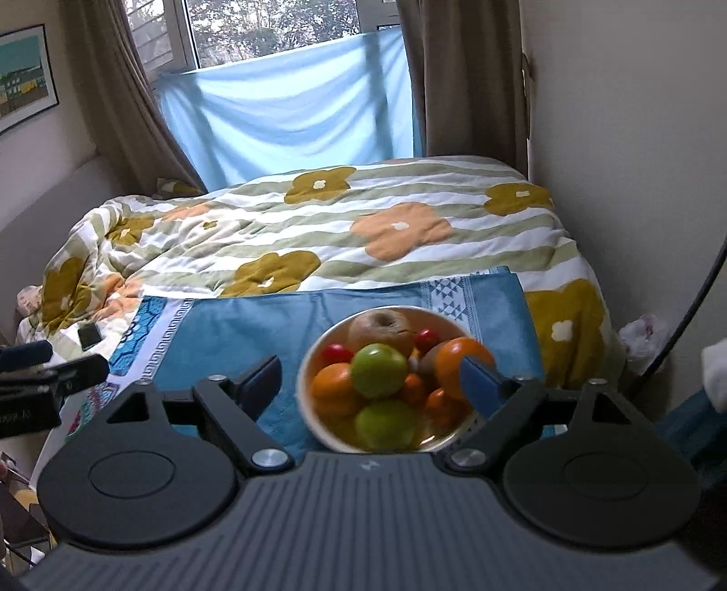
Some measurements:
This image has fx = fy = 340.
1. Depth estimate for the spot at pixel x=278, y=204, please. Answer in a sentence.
From the lens, the spot at pixel x=278, y=204 is about 48.5 in away.
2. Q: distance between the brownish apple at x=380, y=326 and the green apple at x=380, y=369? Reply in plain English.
Straight-line distance, the brownish apple at x=380, y=326 to the green apple at x=380, y=369: 2.5 in.
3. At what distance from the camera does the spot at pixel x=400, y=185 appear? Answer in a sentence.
The spot at pixel x=400, y=185 has a depth from the camera of 45.5 in.
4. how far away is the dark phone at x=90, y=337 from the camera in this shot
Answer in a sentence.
From where the picture was taken, the dark phone at x=90, y=337 is about 30.9 in away.
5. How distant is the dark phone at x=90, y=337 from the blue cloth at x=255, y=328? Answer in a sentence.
The real-world distance between the blue cloth at x=255, y=328 and the dark phone at x=90, y=337 is approximately 30.6 in.
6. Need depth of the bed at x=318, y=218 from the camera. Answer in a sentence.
The range from the camera to the bed at x=318, y=218 is 42.2 in.
